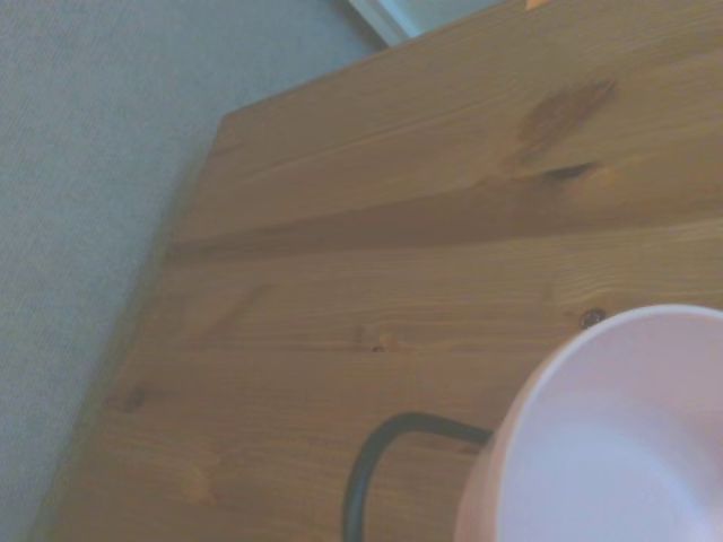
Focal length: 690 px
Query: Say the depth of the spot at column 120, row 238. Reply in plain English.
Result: Looking through the camera, the spot at column 120, row 238 is about 63.0 cm away.
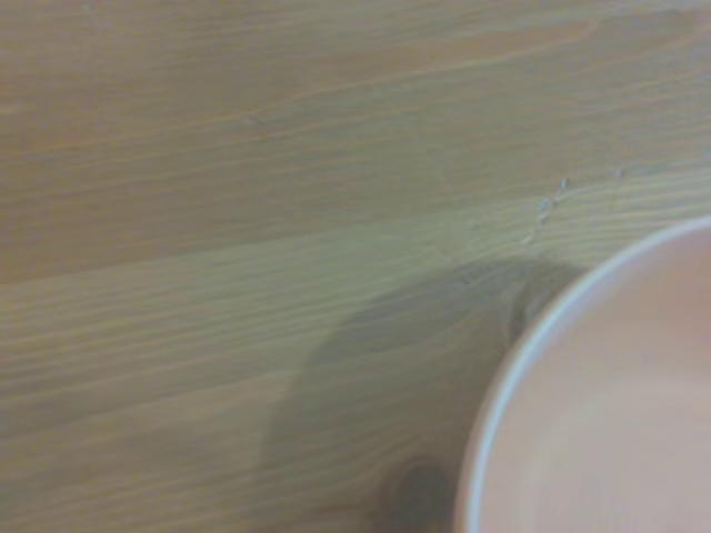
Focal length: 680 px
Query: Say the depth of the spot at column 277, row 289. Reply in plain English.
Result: Looking through the camera, the spot at column 277, row 289 is about 16.5 cm away.
